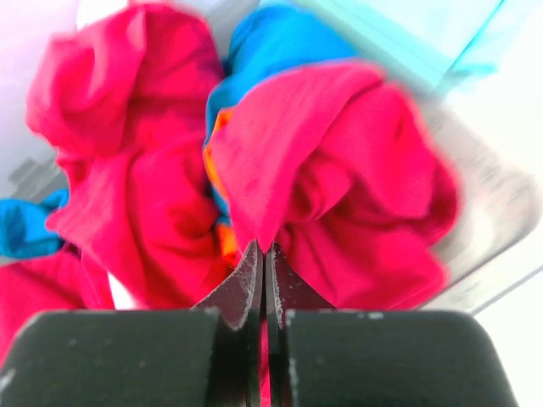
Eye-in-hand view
Q1. Need depth of pixel column 82, row 187 from the camera. Use a full sentence.
A1. The range from the camera to pixel column 82, row 187 is 22.7 centimeters.

Q2. Need depth of the crimson shirt near column 339, row 161 from the camera. Use a full sentence.
A2. The range from the camera to the crimson shirt near column 339, row 161 is 17.2 centimeters.

Q3. Need depth of pixel column 160, row 324 from the camera. Use a full sentence.
A3. The range from the camera to pixel column 160, row 324 is 3.3 centimeters.

Q4. Need depth of pixel column 315, row 132 from the camera. Use a full sentence.
A4. The range from the camera to pixel column 315, row 132 is 15.8 centimeters.

Q5. Need depth of pixel column 176, row 293 from the camera. Use a full sentence.
A5. The range from the camera to pixel column 176, row 293 is 21.0 centimeters.

Q6. Need depth of pixel column 66, row 268 from the camera. Use a full sentence.
A6. The range from the camera to pixel column 66, row 268 is 30.8 centimeters.

Q7. Camera-to-pixel column 260, row 76 range? Use a full sentence.
A7. Pixel column 260, row 76 appears at a camera distance of 22.0 centimeters.

Q8. how far away is pixel column 204, row 95 from the camera in this shot
Use a full sentence.
A8. The camera sees pixel column 204, row 95 at a depth of 26.5 centimeters.

